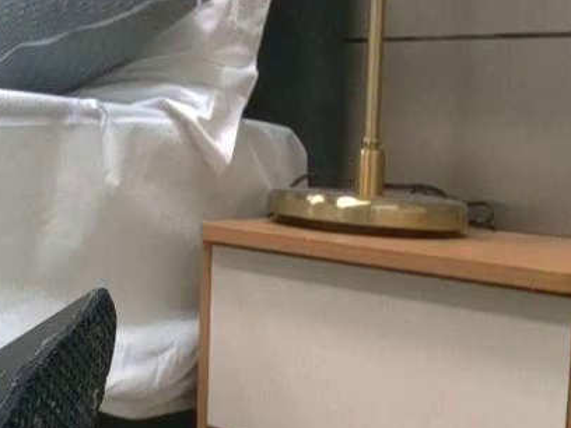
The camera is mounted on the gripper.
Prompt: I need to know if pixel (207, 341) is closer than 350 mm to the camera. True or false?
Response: False.

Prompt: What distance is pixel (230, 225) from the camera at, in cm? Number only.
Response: 74

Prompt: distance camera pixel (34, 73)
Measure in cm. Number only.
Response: 71

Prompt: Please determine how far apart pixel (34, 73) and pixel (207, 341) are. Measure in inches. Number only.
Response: 11

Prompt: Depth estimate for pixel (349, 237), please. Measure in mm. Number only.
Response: 683

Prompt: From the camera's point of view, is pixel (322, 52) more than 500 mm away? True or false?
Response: True.

